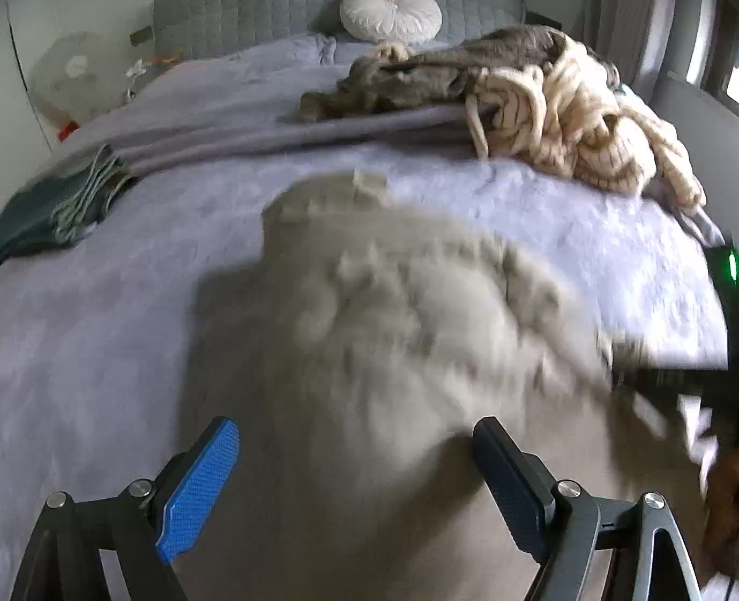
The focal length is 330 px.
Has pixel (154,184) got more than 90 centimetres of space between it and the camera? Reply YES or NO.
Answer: NO
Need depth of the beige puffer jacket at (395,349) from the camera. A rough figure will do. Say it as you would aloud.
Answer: fourteen centimetres
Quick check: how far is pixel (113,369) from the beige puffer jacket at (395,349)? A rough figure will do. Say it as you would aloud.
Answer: twenty-five centimetres
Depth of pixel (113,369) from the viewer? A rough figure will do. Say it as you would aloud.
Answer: twenty-two centimetres
